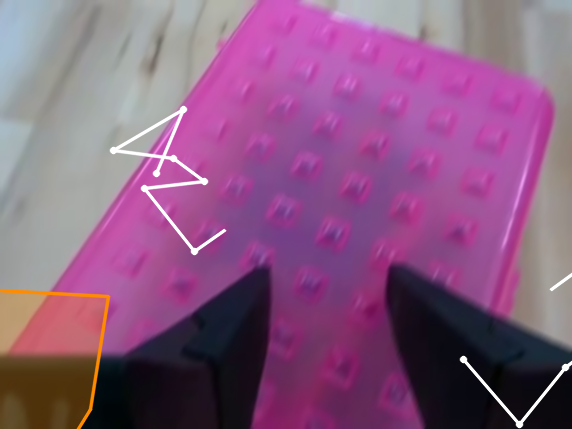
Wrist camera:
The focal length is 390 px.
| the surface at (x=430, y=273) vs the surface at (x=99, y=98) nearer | the surface at (x=430, y=273) |
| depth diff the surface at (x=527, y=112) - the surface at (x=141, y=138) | -5.0 centimeters |
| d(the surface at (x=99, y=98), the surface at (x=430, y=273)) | 16.9 centimeters |
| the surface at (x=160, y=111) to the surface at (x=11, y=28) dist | 10.0 centimeters |
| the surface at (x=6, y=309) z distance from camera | 15.8 centimeters |
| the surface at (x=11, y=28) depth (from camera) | 20.4 centimeters |
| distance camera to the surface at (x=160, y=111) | 18.3 centimeters |
